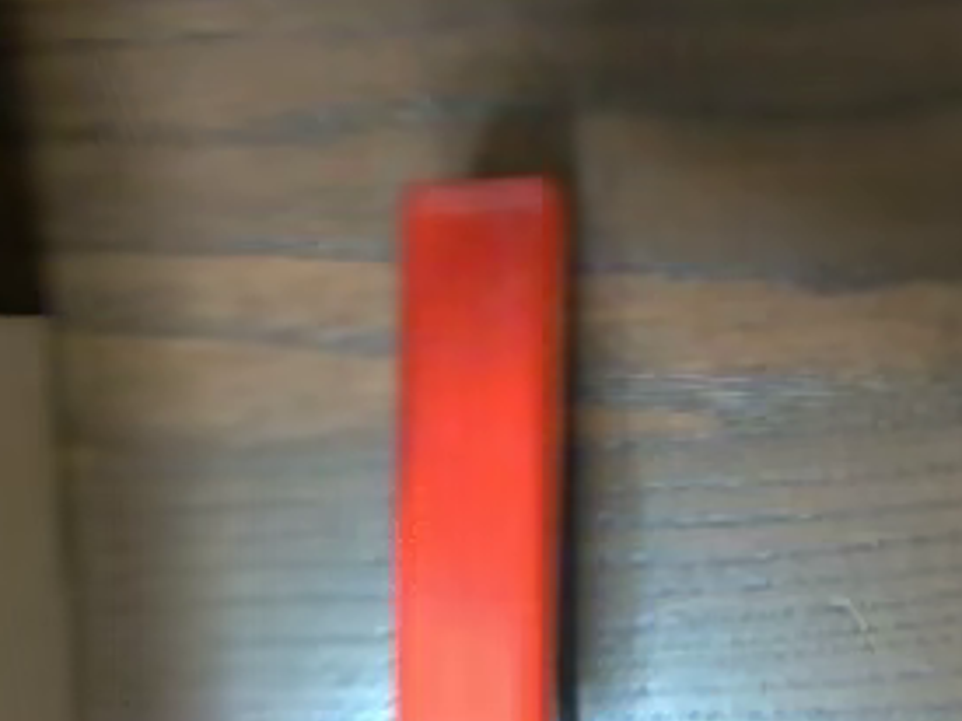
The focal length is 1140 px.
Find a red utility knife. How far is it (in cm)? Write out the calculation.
Position in the image: (484, 229)
Opposite edges: (396, 548), (557, 551)
Size in the image = √((557 - 396)² + (551 - 548)²) = 161 px
Physical size ≈ 2.2 cm
Distance = focal length × physical size / size in the image = 1140 × 2.2 / 161 = 15.6 cm
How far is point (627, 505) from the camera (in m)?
0.18
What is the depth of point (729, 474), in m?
0.18
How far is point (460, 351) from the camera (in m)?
0.15
